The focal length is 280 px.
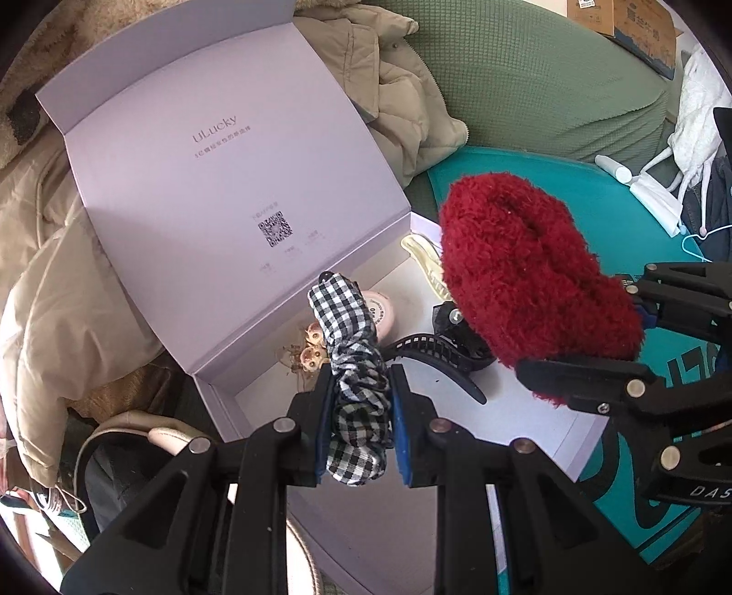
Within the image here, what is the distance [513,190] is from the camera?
0.09m

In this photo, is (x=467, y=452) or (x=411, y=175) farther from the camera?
(x=411, y=175)

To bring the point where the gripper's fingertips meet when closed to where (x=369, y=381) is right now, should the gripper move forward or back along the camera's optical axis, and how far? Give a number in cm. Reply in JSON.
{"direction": "back", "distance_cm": 3.2}

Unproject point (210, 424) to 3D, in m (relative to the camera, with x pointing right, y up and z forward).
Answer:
(-0.128, -0.109, 0.195)

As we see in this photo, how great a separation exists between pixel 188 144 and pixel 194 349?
0.14m

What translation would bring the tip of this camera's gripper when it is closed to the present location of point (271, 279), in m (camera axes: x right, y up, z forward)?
(-0.062, 0.046, 0.058)

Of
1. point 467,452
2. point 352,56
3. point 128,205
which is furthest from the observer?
point 352,56

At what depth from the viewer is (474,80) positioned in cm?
36.2

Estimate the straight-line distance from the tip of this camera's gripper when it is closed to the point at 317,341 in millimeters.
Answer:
68

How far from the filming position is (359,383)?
0.10 metres

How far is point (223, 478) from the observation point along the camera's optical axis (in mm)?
60

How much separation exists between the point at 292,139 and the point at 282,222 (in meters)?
0.07

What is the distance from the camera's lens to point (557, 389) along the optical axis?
0.08 meters

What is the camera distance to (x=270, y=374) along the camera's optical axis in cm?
22.1

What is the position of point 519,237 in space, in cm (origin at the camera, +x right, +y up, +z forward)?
(5.3, 1.9, 8.3)

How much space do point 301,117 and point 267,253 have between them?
0.11 meters

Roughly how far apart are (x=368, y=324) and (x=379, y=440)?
0.05 m

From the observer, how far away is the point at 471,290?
0.310 ft

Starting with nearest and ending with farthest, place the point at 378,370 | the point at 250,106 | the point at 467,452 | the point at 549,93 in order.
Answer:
the point at 467,452, the point at 378,370, the point at 250,106, the point at 549,93

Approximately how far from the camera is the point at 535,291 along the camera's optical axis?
3.06 inches

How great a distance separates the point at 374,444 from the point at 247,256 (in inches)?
5.67

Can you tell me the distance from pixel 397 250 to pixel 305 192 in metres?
0.10

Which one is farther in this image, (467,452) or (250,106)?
(250,106)

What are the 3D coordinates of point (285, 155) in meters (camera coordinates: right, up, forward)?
(-0.055, 0.102, 0.181)

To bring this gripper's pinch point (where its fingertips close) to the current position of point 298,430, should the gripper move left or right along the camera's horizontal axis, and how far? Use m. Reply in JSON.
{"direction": "left", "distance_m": 0.018}

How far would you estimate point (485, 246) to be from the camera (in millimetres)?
87
